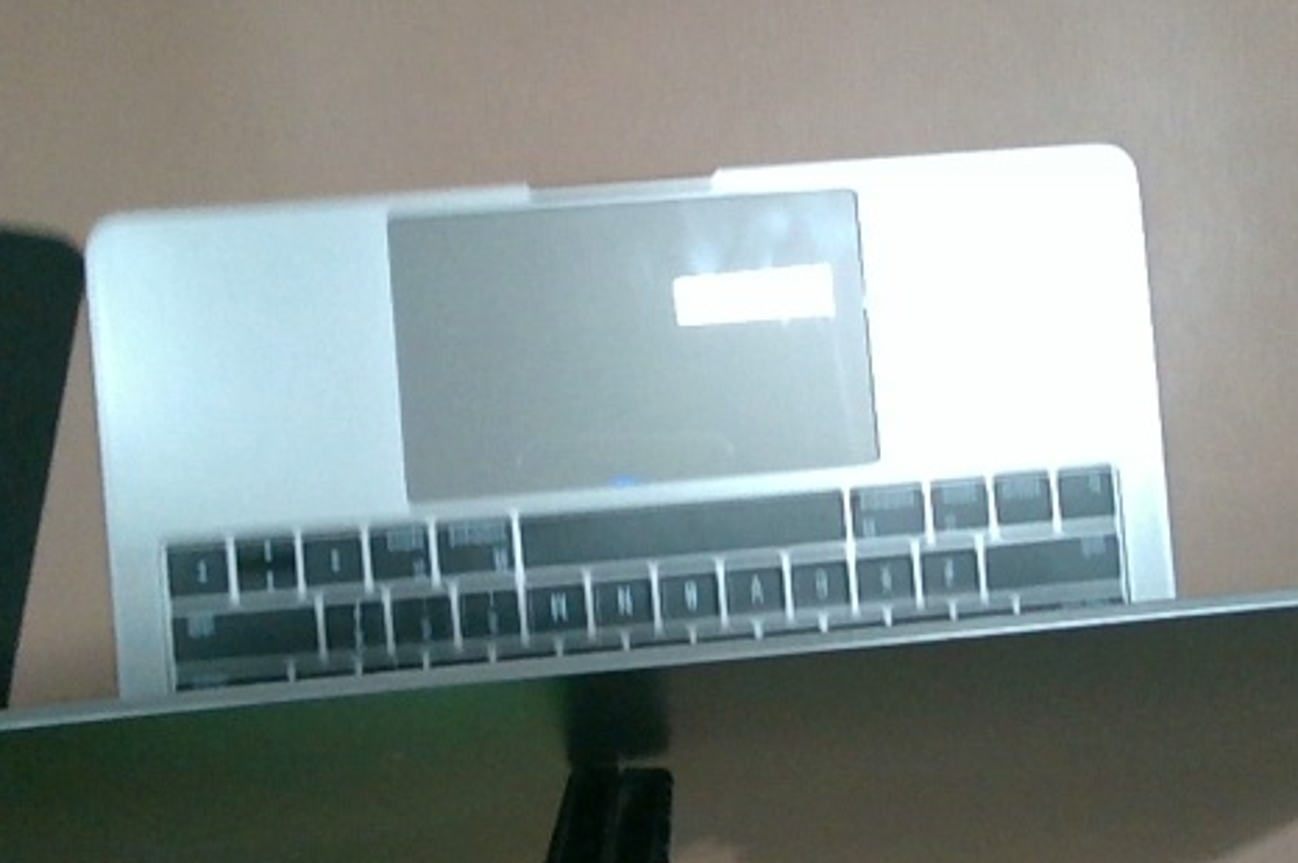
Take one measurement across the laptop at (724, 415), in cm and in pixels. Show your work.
Physical span: about 30.4 cm
Edges: (105, 461), (1155, 384)
Span in the image = sqrt((1155 - 105)^2 + (461 - 384)^2) = 1053 px
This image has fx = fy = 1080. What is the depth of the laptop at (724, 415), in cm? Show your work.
Distance = focal length * physical span / span in the image = 1080 * 30.4 / 1053 = 31.2 cm
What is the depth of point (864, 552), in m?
0.311
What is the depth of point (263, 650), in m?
0.303
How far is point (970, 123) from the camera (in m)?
0.323
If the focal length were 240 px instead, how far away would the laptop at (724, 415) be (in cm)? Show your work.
Distance = focal length * physical span / span in the image = 240 * 30.4 / 1053 = 6.9 cm
